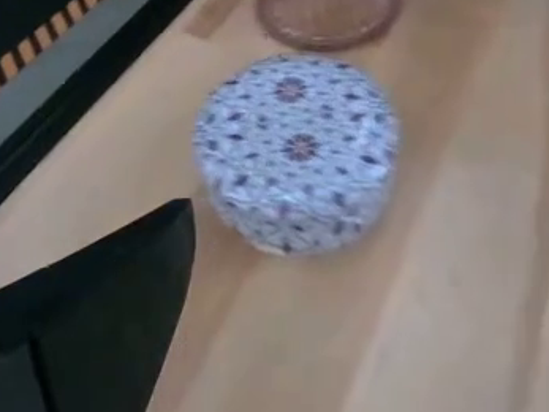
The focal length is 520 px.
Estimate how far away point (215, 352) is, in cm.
15.5
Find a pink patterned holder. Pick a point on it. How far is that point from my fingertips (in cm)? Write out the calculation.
Where the fingertips would meet: at (391, 228), depth ≈ 10.9 cm
Pink patterned holder: at (296, 141), depth ≈ 14.9 cm
Forward = object depth - fingertip depth = 14.9 - 10.9 = 4.0 cm
Right of the fingertips ≈ -2.3 cm
Down from the fingertips ≈ -1.8 cm
Total distance = sqrt(forward^2 + right^2 + down^2) = sqrt(4.0^2 + (-2.3)^2 + (-1.8)^2) = 5.0 cm
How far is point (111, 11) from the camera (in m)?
1.56
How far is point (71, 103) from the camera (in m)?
0.21
